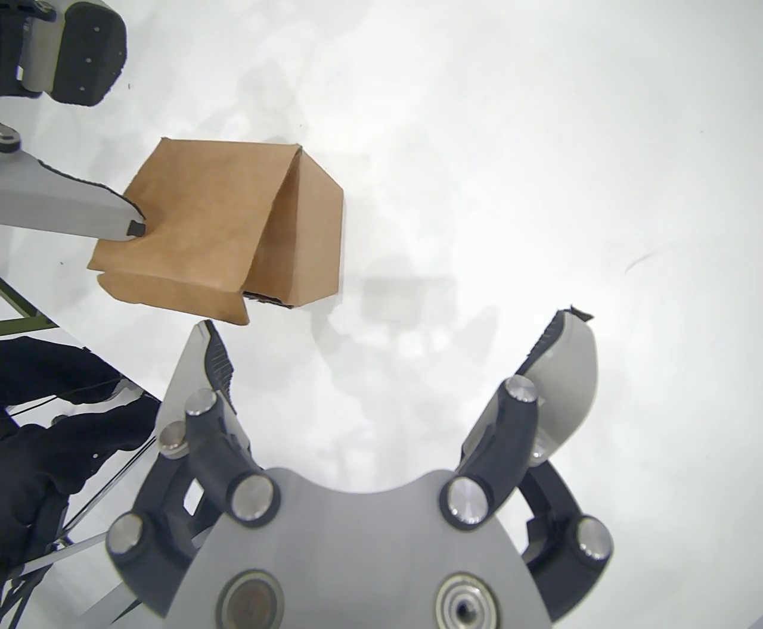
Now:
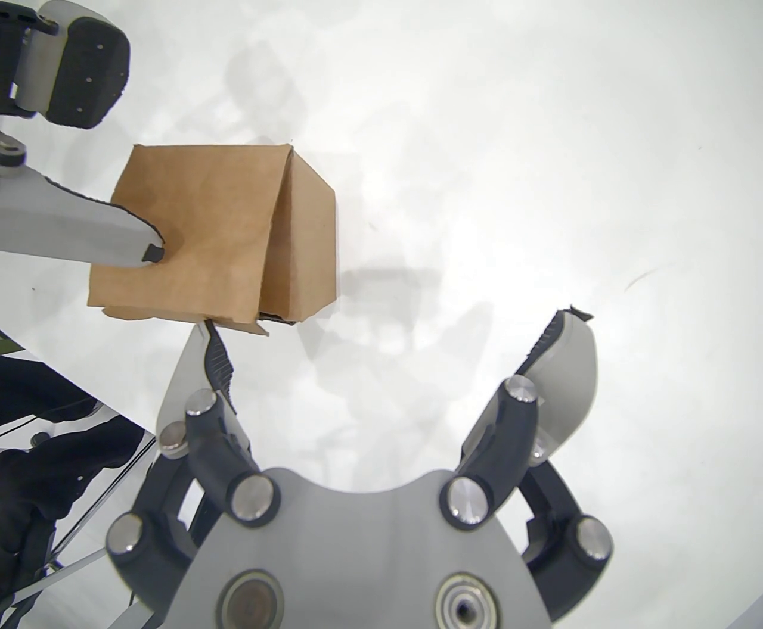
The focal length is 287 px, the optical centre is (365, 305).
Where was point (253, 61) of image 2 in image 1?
[273, 63]
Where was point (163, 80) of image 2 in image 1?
[187, 80]
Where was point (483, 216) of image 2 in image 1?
[490, 219]
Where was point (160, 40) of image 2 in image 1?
[186, 42]
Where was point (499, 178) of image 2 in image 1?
[507, 181]
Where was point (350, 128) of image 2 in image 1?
[362, 130]
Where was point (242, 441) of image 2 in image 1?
on the gripper
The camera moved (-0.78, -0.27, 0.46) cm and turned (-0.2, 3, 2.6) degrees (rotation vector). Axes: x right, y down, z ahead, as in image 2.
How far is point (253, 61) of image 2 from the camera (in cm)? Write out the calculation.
Match in image 1: (273, 63)
Lens distortion: too large to triangulate
Depth ≈ 19.3 cm
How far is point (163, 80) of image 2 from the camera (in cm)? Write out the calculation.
Match in image 1: (187, 80)
Lens distortion: too large to triangulate
Depth ≈ 20.3 cm
